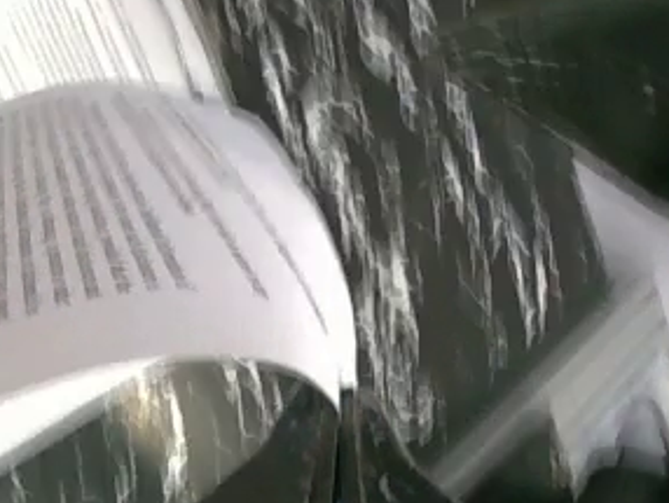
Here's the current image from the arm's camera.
Seen from the camera, pixel (557, 426) lies at a depth of 69.4 centimetres.
Measured from the camera, pixel (651, 59) is 22.8 centimetres away.
Between pixel (319, 122) and pixel (237, 483), the one more in the foreground is pixel (237, 483).
